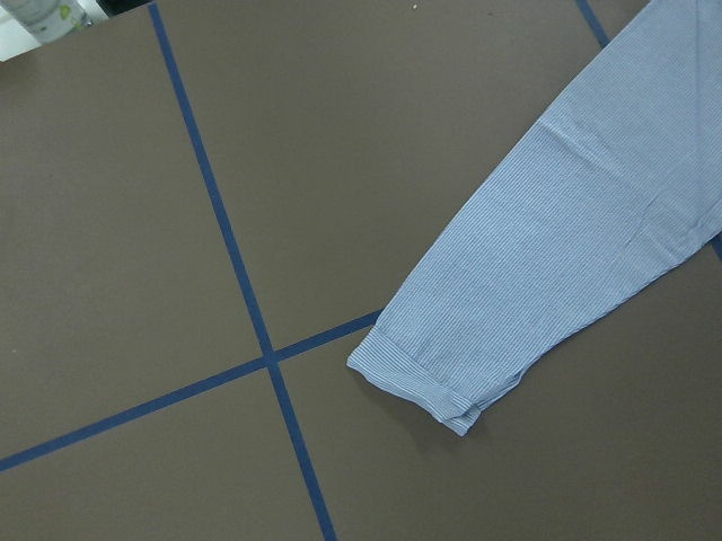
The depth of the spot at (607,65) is 19.7 inches.
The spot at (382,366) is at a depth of 17.8 inches.
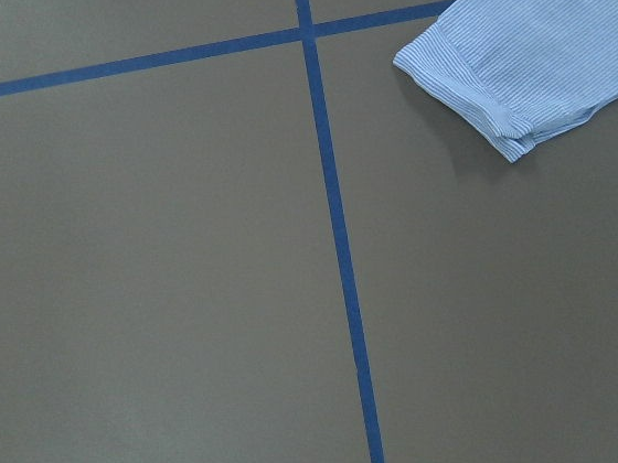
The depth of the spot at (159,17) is 15.4 inches.
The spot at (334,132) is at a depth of 15.1 inches.
